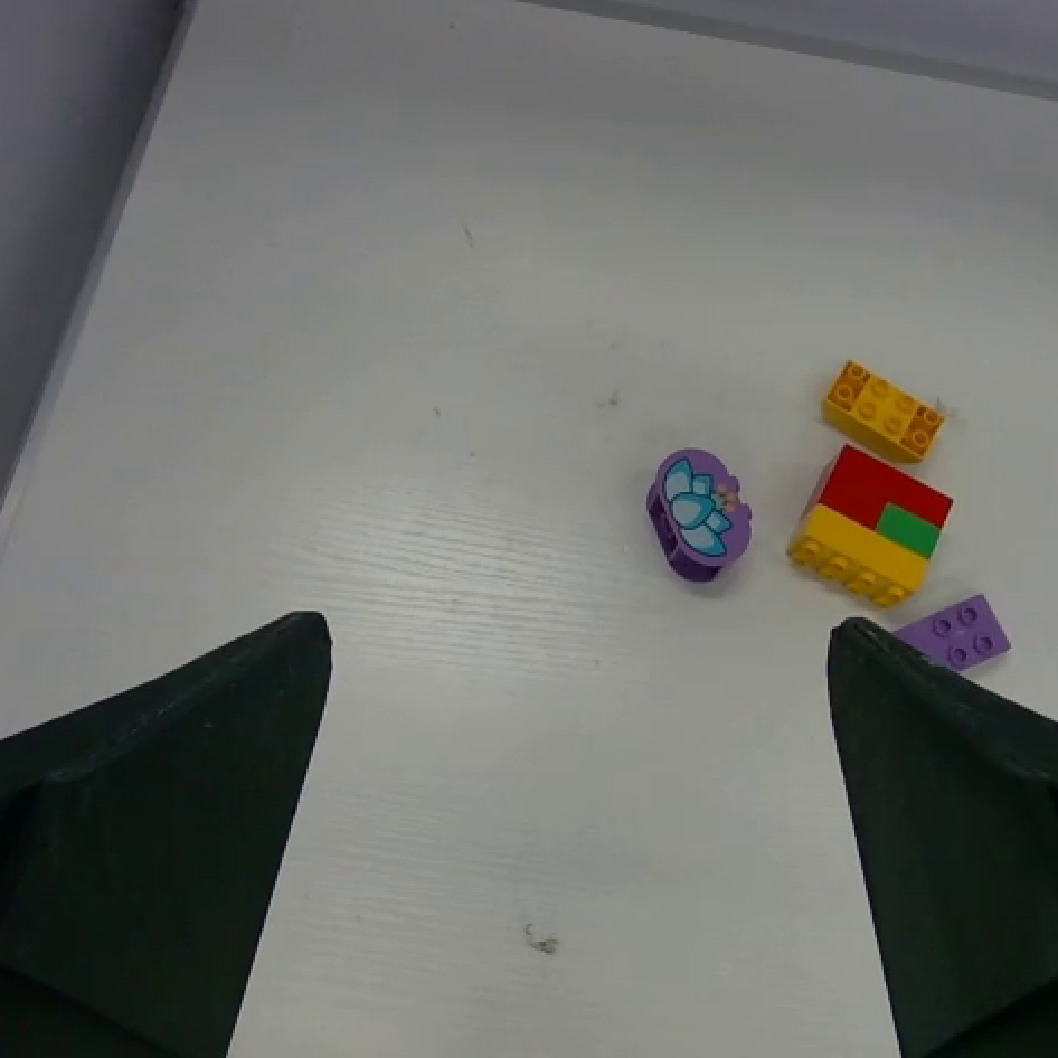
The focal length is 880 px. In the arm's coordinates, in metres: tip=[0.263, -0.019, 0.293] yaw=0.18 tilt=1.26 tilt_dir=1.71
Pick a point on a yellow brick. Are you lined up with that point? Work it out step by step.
Yellow brick: pixel (864, 403)
Where the gripper would land, going straight down: (517, 789)
Gap right in the picture ≈ 0.177 m
Gap up in the picture ≈ 0.201 m
Picture right, in the arm's axes = (cos(yaw), sin(yaw)) = (cos(0.18), sin(0.18)) = (0.984, 0.179)
Picture up, in the arm's axes = (-sin(yaw), cos(yaw)) = (-0.179, 0.984)
Move = gap right × picture right + gap up × picture up = 0.177 × (0.984, 0.179) + 0.201 × (-0.179, 0.984) = (0.138, 0.229) m
Goal = tip + move = (0.263, -0.019) + (0.138, 0.229) = (0.401, 0.210) m
Distance to move = √(0.138² + 0.229²) = 0.267 m
Lined up (within 0.02 m)? 0.267 ≥ 0.02, so no
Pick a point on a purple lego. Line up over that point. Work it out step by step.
Purple lego: pixel (698, 515)
Where the gripper would land, going straight down: (517, 789)
Gap right in the picture ≈ 0.082 m
Gap up in the picture ≈ 0.126 m
Picture right, in the arm's axes = (cos(yaw), sin(yaw)) = (cos(0.18), sin(0.18)) = (0.984, 0.179)
Picture up, in the arm's axes = (-sin(yaw), cos(yaw)) = (-0.179, 0.984)
Move = gap right × picture right + gap up × picture up = 0.082 × (0.984, 0.179) + 0.126 × (-0.179, 0.984) = (0.058, 0.139) m
Goal = tip + move = (0.263, -0.019) + (0.058, 0.139) = (0.321, 0.120) m
Distance to move = √(0.058² + 0.139²) = 0.151 m
Lined up already (within 0.02 m)? 0.151 ≥ 0.02, so no
